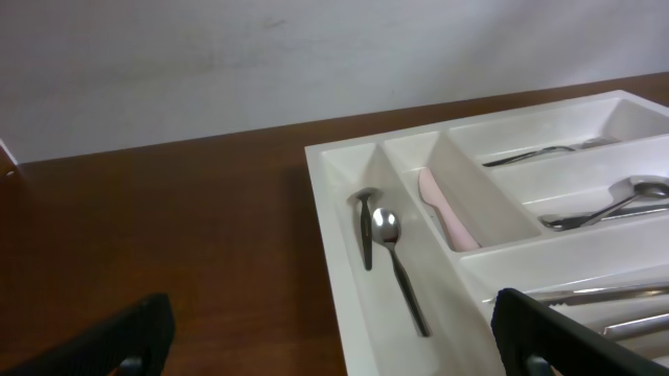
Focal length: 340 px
State the distance between the gripper fingertips and the spoons seen at [392, 251]. Round it. Use a full sentence. Not visible? Then just say 'none'.
=> Measured at the fingertips, my distance to the spoons seen at [392, 251] is 24 centimeters.
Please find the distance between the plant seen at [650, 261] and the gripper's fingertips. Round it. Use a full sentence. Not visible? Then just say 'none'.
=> none
